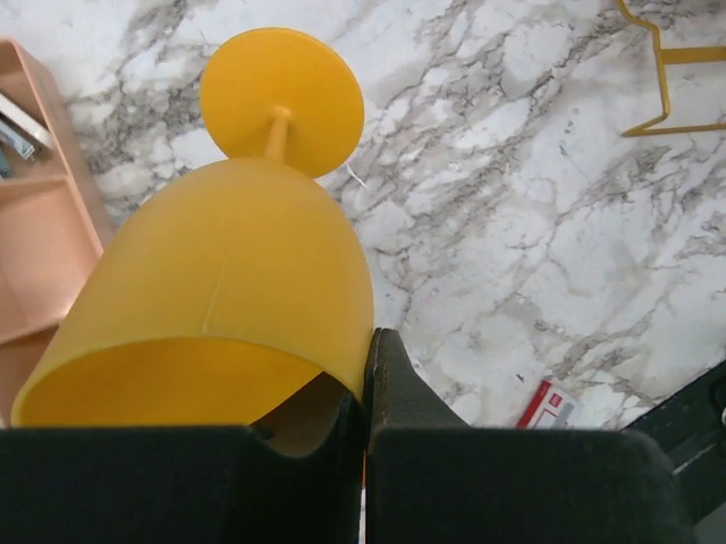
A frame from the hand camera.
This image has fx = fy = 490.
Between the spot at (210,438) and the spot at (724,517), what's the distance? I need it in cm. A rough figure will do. Somewhere around 59 cm.
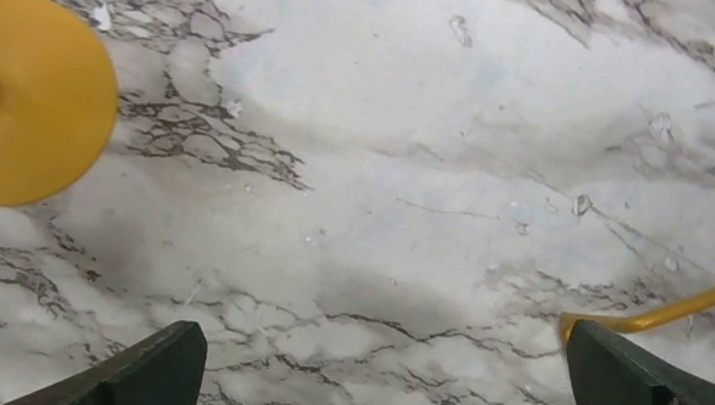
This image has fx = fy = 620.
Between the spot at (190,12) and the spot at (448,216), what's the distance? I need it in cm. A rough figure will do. Somewhere around 12 cm.
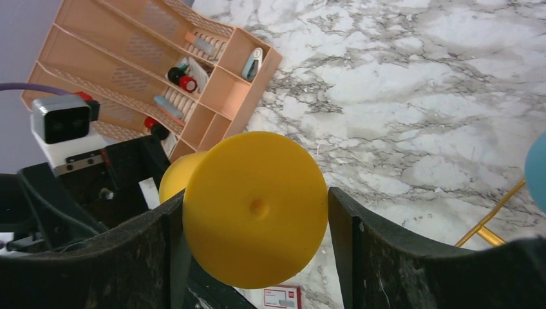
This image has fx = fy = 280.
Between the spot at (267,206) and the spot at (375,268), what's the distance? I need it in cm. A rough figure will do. Somewhere around 6 cm.
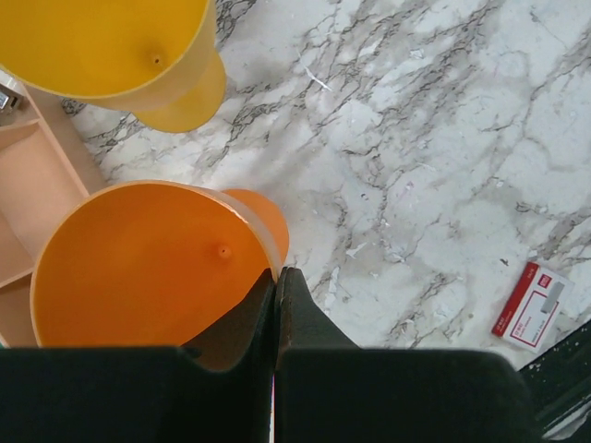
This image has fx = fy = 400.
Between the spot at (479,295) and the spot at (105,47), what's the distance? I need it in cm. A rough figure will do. Somewhere around 32 cm.
